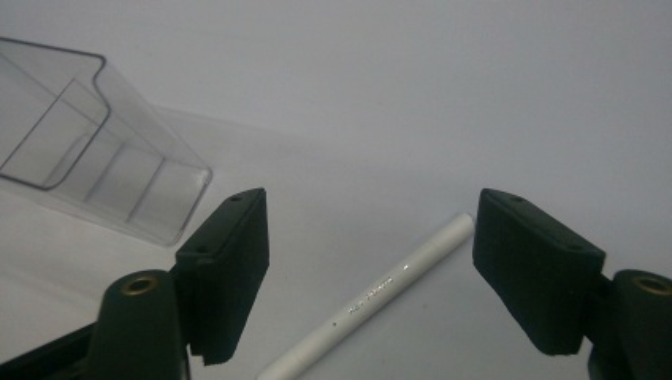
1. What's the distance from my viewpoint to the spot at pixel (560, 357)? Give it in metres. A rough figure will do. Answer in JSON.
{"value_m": 0.16}
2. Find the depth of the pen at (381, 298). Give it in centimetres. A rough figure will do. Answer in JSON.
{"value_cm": 18}
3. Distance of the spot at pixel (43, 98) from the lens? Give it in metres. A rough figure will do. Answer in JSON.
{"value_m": 0.20}
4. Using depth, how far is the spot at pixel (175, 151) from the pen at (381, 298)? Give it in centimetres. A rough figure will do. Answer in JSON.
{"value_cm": 14}
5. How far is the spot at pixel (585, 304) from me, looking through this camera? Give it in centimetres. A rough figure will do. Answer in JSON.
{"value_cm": 7}
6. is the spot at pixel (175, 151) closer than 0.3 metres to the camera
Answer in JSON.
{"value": true}
